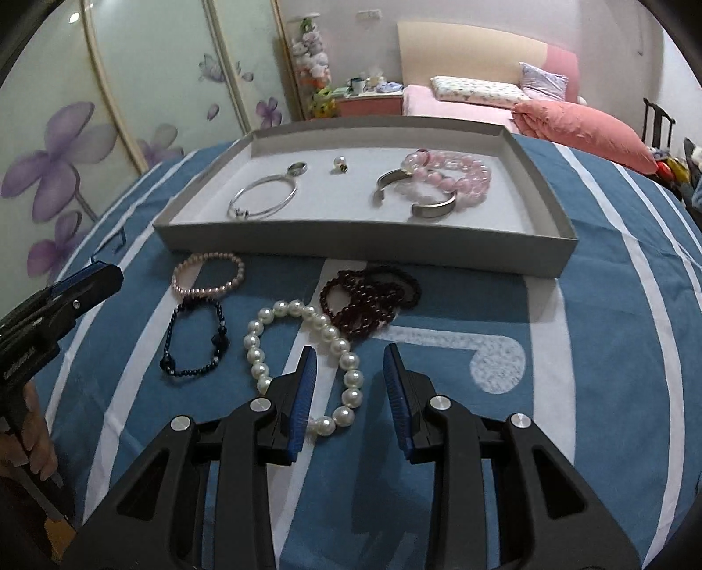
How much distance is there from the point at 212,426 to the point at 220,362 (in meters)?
0.082

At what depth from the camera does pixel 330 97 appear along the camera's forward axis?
66.16 inches

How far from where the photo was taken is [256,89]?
1.316 meters

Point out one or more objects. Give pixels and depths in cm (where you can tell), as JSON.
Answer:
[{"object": "grey tray", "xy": [364, 245], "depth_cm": 15.9}, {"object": "black bracelet", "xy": [195, 339]}, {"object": "pink bead bracelet", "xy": [208, 276]}, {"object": "blue cloth", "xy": [592, 307]}, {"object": "white pearl bracelet", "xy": [302, 351]}]

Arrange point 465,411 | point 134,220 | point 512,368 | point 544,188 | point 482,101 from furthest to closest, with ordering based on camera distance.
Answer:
point 482,101 > point 134,220 > point 544,188 > point 512,368 > point 465,411

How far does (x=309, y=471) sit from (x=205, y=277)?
0.157 metres

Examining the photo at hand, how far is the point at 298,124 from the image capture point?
29.6cm

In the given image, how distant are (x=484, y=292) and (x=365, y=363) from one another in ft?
0.265

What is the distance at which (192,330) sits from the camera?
0.521 ft

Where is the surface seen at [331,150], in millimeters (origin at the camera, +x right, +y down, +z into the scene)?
(-24, -159, 293)

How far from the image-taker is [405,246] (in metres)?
0.152

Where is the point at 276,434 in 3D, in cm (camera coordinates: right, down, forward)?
(-2.1, 4.2, 6.6)

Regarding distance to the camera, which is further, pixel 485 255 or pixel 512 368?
pixel 485 255

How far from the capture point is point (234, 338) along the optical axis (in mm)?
151

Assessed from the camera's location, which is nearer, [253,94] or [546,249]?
[546,249]

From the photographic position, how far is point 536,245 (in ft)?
0.412

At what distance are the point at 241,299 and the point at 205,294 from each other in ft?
0.098

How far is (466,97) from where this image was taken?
4.157ft
